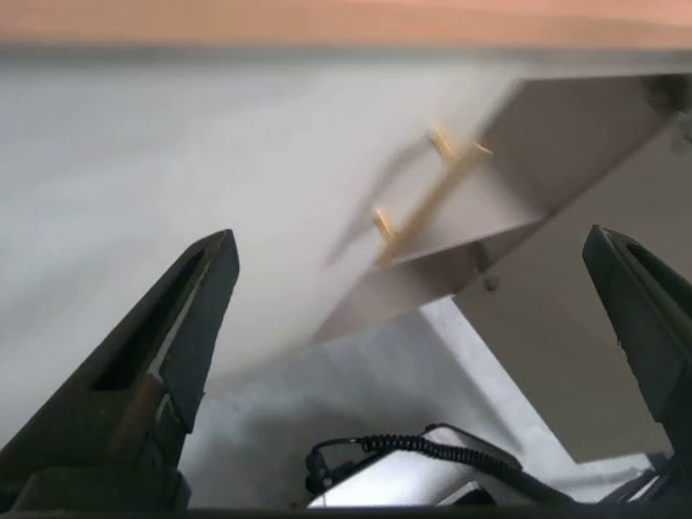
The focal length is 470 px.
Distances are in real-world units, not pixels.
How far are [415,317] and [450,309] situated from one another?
96mm

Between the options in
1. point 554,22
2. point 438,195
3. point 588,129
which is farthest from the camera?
point 588,129

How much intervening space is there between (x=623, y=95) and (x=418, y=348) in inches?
23.49

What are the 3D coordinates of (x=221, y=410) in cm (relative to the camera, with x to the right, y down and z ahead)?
(-20.4, 24.9, 78.7)

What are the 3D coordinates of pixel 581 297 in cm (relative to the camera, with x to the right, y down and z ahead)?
(37.9, 6.1, 72.6)

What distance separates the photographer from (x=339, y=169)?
0.943 ft

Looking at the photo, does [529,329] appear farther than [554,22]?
Yes

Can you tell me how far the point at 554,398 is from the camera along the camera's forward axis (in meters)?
0.846

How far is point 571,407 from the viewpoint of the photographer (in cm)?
81.8

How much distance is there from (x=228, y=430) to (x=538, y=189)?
2.090 ft

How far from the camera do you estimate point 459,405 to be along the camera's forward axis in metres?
0.973

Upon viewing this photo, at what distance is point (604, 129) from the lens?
619mm

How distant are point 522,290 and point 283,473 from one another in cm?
51.9

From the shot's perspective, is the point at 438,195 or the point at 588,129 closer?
the point at 438,195

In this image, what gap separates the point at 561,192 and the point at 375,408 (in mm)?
513

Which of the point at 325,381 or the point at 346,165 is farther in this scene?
the point at 325,381

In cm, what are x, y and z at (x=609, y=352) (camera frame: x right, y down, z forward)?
(42.3, 14.9, 72.0)

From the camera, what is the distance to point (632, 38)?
0.828ft

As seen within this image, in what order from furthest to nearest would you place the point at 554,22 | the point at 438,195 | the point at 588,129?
the point at 588,129 → the point at 438,195 → the point at 554,22

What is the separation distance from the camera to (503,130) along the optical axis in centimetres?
76.0

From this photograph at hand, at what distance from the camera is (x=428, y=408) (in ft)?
3.086

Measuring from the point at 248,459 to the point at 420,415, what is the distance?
343 millimetres

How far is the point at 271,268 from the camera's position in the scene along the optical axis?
0.386 m
